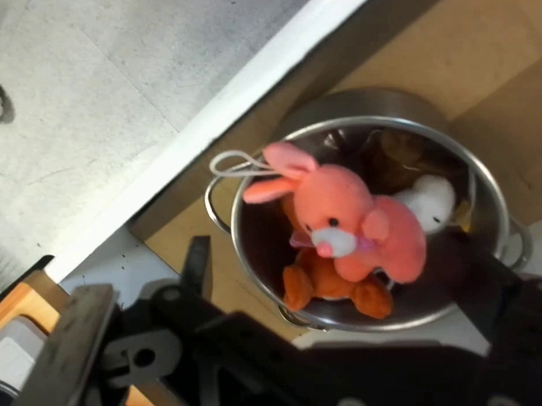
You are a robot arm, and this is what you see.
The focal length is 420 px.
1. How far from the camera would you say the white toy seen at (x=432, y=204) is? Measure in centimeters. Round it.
21 cm
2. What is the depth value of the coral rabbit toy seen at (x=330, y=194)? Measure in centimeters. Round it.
19 cm
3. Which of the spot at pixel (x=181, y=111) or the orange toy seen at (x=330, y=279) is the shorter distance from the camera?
the orange toy seen at (x=330, y=279)
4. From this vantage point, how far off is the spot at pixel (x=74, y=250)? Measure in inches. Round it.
9 in
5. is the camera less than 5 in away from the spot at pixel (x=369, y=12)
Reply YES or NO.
NO
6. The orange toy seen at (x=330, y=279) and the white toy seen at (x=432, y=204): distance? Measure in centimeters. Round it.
6 cm
